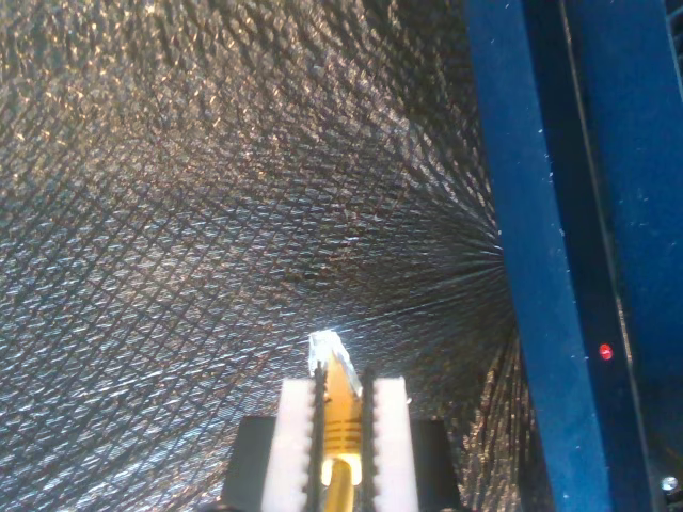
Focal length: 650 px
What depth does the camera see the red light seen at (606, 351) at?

46.2 cm or so.

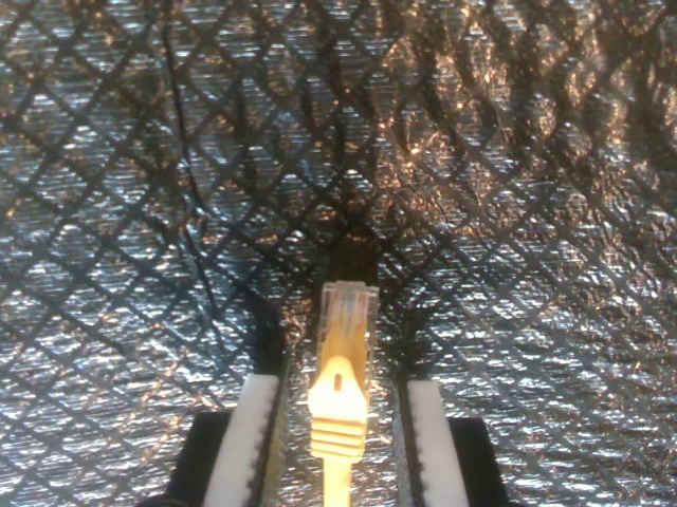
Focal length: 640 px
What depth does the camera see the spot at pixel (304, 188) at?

13.0 cm or so.

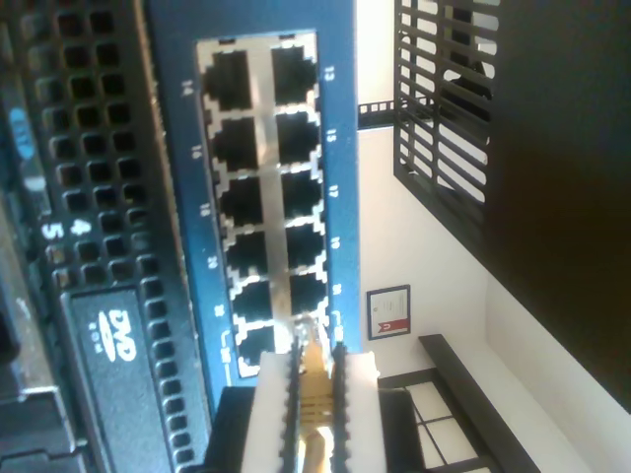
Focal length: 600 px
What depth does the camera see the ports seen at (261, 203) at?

14.5 cm or so.

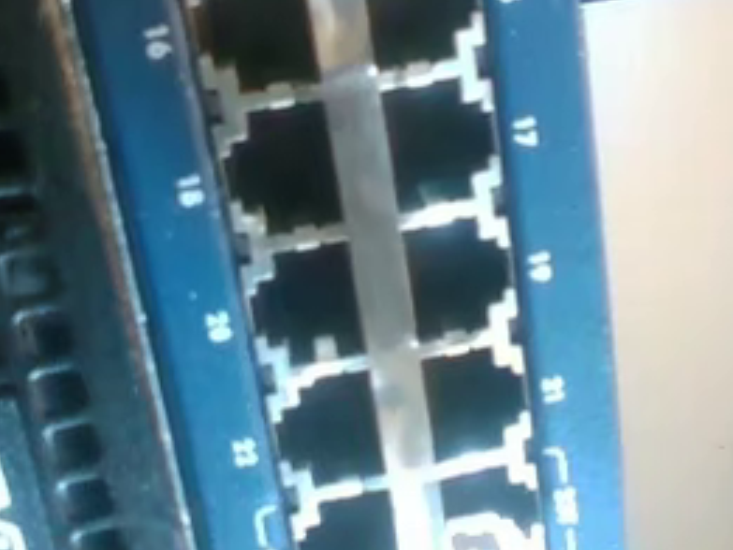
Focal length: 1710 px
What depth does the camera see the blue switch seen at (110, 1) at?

15.0 cm or so.

